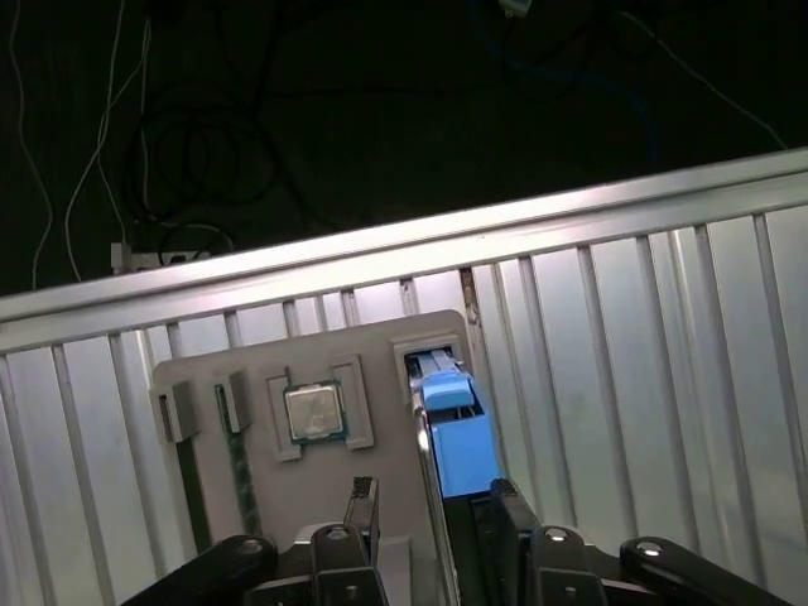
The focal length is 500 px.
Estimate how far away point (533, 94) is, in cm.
115.3
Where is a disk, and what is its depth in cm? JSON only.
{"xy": [458, 436], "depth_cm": 17.3}
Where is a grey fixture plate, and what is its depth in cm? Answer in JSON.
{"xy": [380, 347], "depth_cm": 32.4}
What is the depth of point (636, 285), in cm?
33.2
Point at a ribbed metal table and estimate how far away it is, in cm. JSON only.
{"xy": [633, 303], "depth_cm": 33.2}
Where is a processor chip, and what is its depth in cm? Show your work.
Location: (312, 412)
Endpoints: (310, 384), (317, 438)
Size in pixels = √((317 - 310)² + (438 - 384)²) = 54 px
Actual size ≈ 3.4 cm
Depth = focal length × actual size / size in pixels = 500 × 3.4 / 54 = 31.5 cm
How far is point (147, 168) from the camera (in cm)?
116.8
